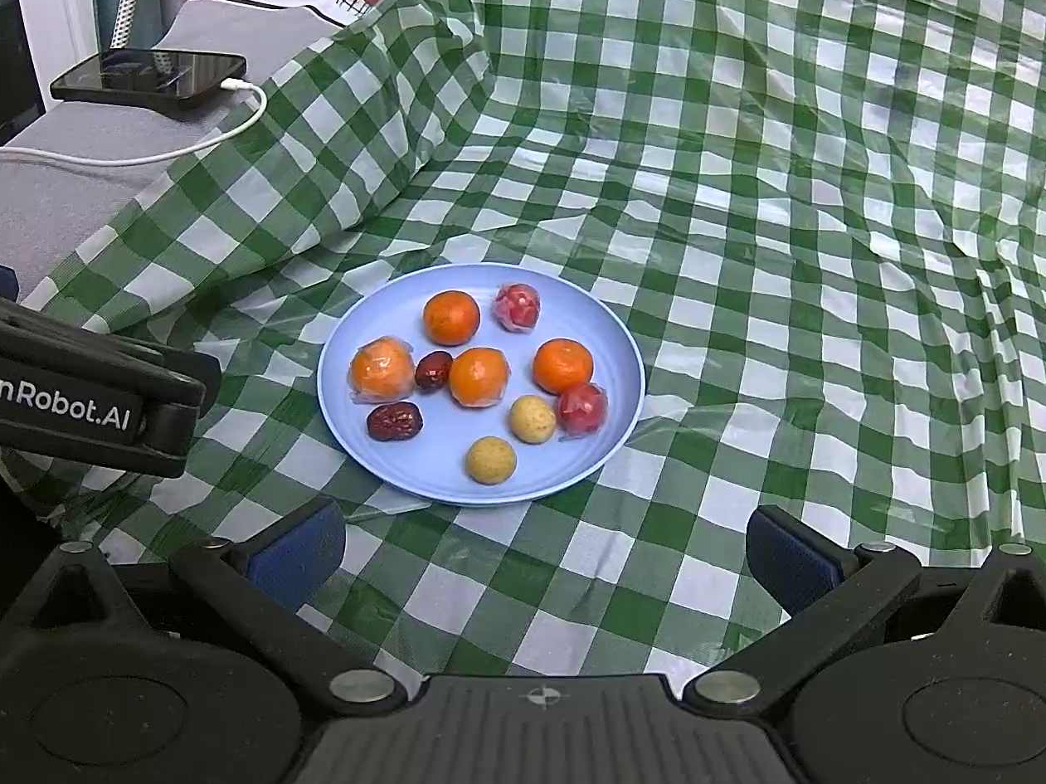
> In image coordinates, is the red fruit located at (581, 409) located right or left of the date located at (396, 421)?
right
> In the photo, is the red fruit located at (581, 409) further right or further left than the black phone?
right
> Imagine sliding the light blue plate located at (425, 465) to where the yellow fruit located at (531, 413) is: how far left/right, up/down and forward/back does it go, by the camera's axes? A rough figure will do.
0.06 m to the right; 0.03 m up; 0.01 m forward
> Down or up in the picture: which way must the red fruit located at (581, 409) go to end up at the black phone?
up
> Is the light blue plate located at (425, 465) small enough across to fit between gripper fingers set to 0.4 m? True or false?
true
> If the black phone is your reference, is the date up or down in this image?
down
